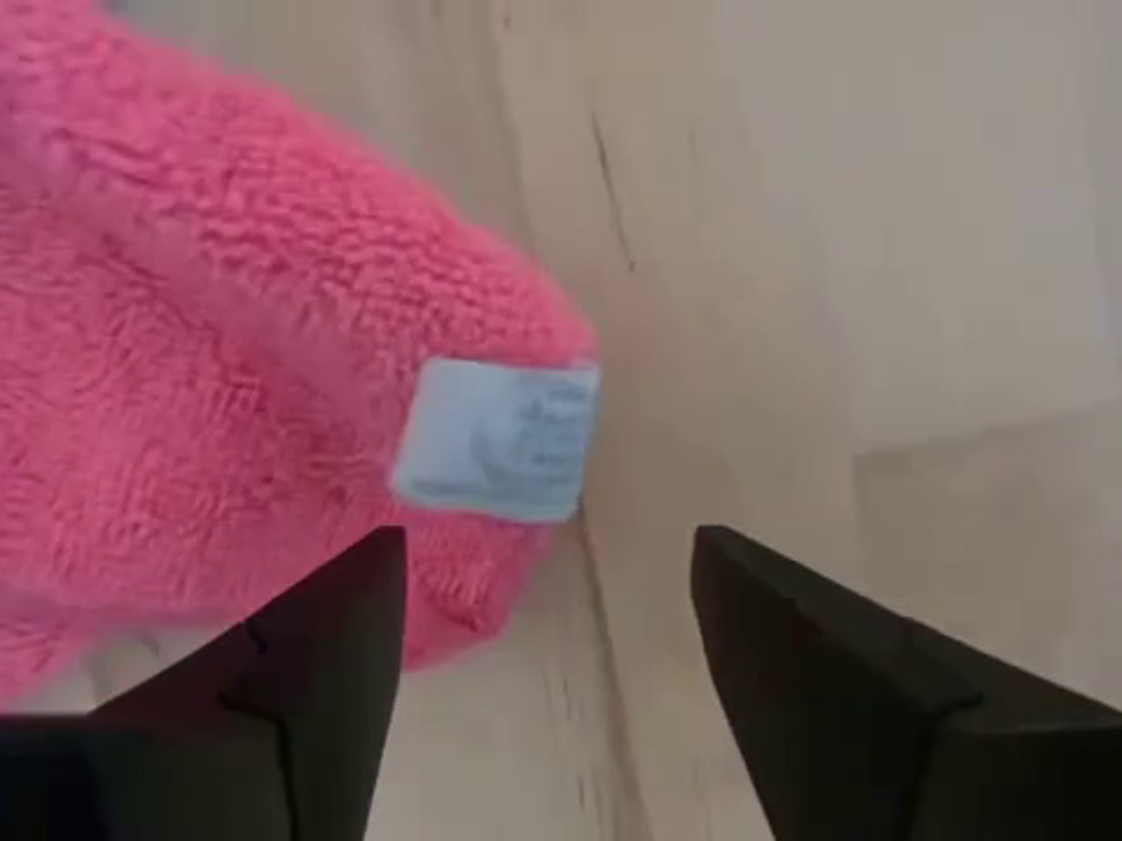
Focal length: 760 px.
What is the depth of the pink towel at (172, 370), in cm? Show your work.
Physical size ≈ 8.2 cm
Edge pixels: (172, 50), (172, 624)
Size in pixels = 624 - 50 = 574 px
Depth = focal length × physical size / size in pixels = 760 × 8.2 / 574 = 10.9 cm
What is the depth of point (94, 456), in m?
0.110
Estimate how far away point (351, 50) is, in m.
0.125
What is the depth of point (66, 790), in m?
0.035
